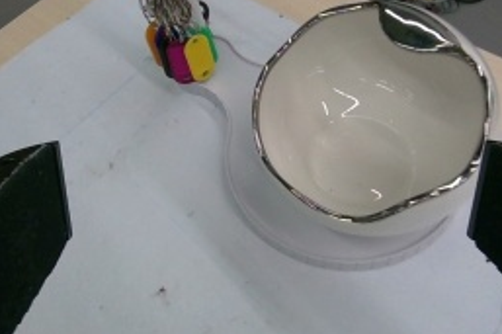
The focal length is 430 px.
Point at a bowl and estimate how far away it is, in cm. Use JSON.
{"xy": [374, 100], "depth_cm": 28.5}
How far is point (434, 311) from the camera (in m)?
0.25
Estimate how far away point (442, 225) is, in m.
0.27
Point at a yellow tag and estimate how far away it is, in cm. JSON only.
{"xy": [198, 47], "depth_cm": 33.1}
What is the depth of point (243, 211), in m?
0.31
